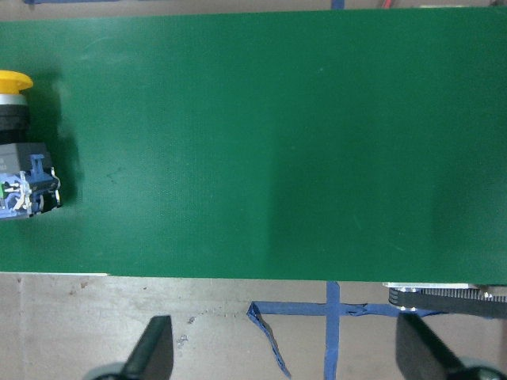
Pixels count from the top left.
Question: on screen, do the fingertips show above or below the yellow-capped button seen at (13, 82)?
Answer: below

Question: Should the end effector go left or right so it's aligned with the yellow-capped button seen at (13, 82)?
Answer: left

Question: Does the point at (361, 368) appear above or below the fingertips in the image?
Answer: below

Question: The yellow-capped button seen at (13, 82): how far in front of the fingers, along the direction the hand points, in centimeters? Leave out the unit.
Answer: 5.2

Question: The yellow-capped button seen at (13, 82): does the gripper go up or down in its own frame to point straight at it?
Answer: up

